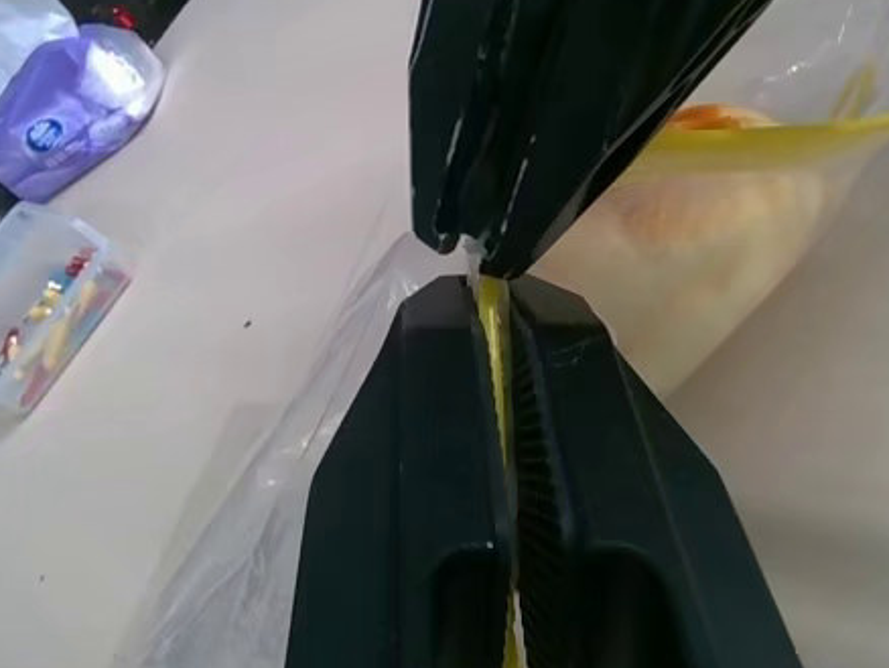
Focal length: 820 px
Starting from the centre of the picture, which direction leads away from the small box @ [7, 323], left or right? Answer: Right
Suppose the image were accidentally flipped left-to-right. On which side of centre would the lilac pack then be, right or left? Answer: Right
